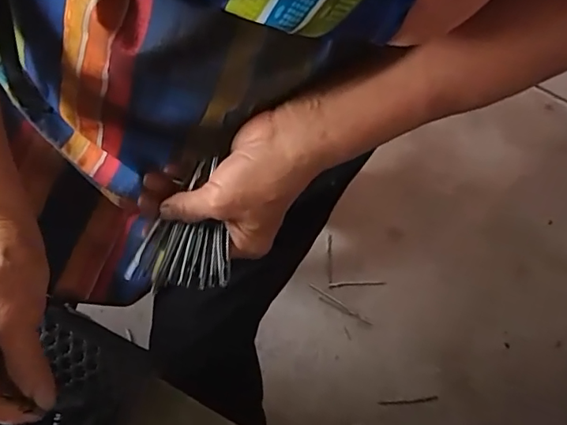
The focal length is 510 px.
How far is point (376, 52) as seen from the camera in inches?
13.02

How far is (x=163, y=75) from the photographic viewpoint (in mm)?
303

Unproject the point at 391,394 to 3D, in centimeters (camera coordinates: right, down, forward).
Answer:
(18.8, 33.2, 94.9)

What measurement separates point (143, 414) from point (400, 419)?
0.643 m

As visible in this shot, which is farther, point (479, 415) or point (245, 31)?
point (479, 415)

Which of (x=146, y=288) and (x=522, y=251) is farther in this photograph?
(x=522, y=251)

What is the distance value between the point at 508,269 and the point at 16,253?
3.109 feet

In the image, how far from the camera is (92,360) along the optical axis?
350 millimetres

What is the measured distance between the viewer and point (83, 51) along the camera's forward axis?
0.300 metres

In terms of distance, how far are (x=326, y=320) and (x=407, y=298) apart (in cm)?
15.8

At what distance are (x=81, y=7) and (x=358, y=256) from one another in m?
0.785

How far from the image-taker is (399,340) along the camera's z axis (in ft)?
3.203

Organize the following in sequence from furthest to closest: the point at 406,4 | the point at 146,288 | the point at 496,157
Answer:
the point at 496,157, the point at 146,288, the point at 406,4

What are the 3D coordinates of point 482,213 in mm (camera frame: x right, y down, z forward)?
(366, 5, 1038)

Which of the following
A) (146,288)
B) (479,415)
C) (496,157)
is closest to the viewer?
(146,288)

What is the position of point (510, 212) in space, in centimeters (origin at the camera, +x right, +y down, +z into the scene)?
(41.7, 0.3, 104.5)

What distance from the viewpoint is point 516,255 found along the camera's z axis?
1032 mm

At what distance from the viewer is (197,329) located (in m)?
0.511

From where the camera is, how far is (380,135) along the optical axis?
329 mm

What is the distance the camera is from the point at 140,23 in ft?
0.924

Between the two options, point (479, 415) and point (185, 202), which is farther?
point (479, 415)

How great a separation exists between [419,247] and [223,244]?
0.736 meters

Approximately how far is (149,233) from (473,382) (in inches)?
31.18
